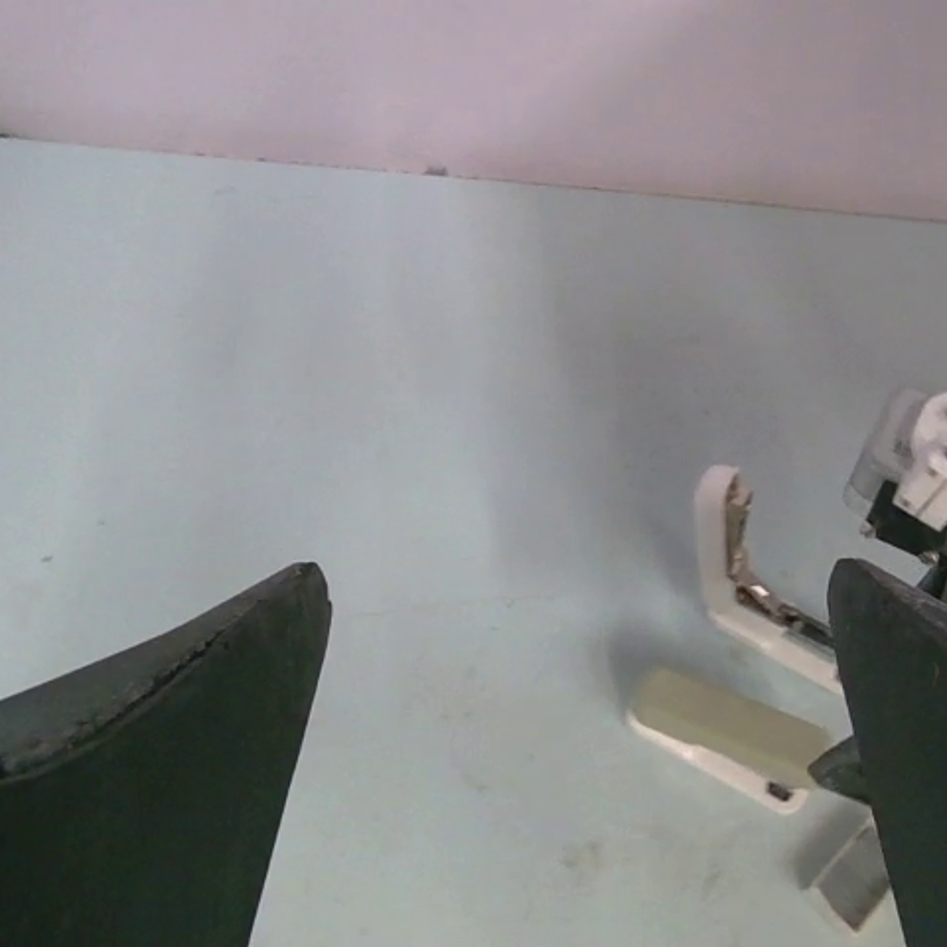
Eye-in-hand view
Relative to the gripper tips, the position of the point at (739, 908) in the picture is lower.
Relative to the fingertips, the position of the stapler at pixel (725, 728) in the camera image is lower.
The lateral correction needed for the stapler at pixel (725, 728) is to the right.
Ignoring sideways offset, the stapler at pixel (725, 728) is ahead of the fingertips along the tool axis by 0.095 m.
